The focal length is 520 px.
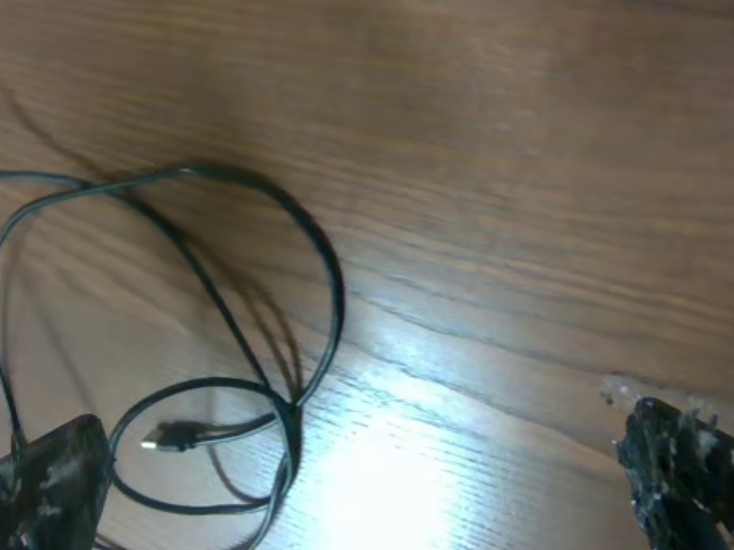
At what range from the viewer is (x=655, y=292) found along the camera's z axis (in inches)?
8.35

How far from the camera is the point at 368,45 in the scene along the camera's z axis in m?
0.226

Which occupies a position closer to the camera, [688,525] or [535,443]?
[688,525]

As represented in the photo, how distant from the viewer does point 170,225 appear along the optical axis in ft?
0.917

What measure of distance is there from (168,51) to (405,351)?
0.633 ft

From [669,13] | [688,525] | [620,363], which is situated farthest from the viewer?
[620,363]

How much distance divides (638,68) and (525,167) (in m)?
0.054

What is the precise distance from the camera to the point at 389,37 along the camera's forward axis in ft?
0.732

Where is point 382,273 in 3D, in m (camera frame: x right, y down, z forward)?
(0.007, -0.001, 0.247)

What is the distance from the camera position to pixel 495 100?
21.5cm

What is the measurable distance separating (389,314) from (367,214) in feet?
0.162

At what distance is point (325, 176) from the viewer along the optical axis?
24.5cm

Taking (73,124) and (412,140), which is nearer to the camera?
(412,140)

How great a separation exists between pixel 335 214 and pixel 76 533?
0.182 meters

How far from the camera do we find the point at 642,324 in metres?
0.216

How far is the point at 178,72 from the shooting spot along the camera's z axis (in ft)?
0.848

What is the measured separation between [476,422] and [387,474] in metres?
0.058

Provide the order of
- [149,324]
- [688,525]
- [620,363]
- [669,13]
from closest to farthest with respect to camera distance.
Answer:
[688,525]
[669,13]
[620,363]
[149,324]

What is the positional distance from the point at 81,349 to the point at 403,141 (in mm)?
242

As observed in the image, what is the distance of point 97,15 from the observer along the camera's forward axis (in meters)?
0.266

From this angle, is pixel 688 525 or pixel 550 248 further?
pixel 550 248

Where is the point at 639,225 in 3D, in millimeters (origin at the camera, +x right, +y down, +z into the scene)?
(109, -20, 209)

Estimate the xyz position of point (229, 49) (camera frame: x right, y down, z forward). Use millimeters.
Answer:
(-67, -110, 247)
